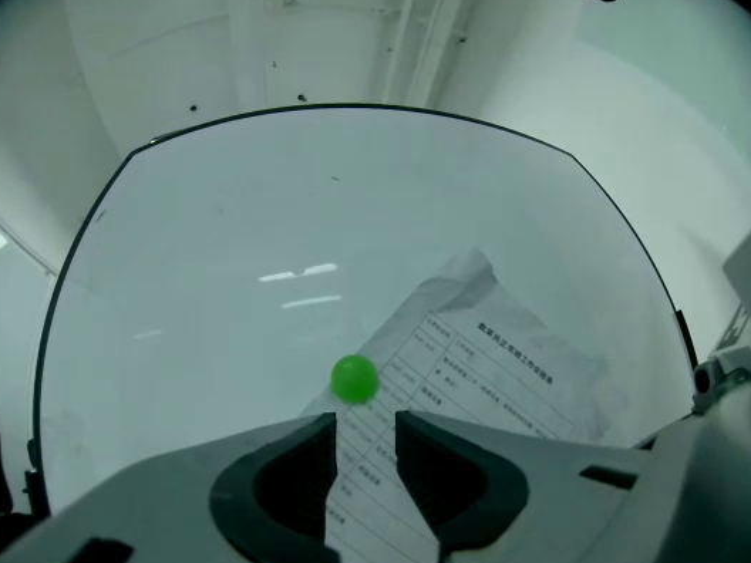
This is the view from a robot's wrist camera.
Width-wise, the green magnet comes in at 30 mm.
